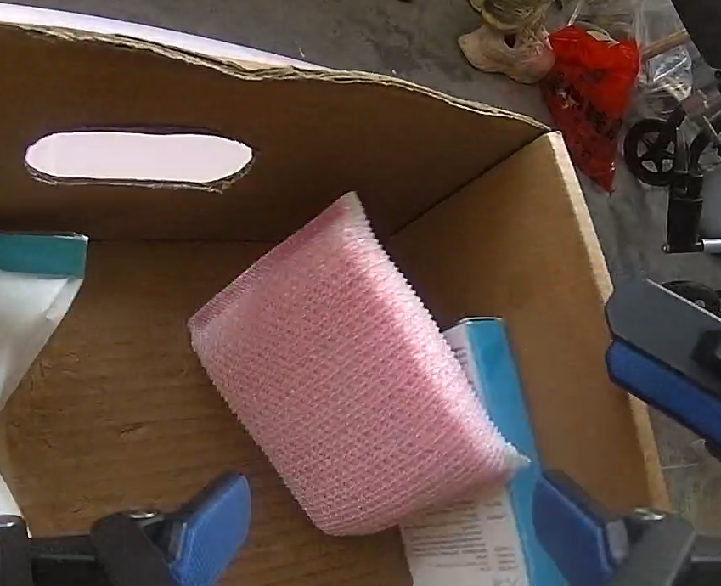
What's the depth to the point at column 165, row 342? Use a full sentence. From the lens, the point at column 165, row 342 is about 24.1 cm away.
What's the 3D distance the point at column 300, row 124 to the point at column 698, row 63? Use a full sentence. The actual distance between the point at column 300, row 124 and the point at column 698, row 63 is close to 148.9 cm.
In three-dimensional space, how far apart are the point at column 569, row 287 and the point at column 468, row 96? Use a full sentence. The vector from the point at column 569, row 287 to the point at column 468, row 96 has a length of 102.3 cm.
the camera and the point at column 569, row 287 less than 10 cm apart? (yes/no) no
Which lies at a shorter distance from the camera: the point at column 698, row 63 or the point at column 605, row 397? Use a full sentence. Weighing the point at column 698, row 63 against the point at column 605, row 397 for camera distance, the nearer is the point at column 605, row 397.
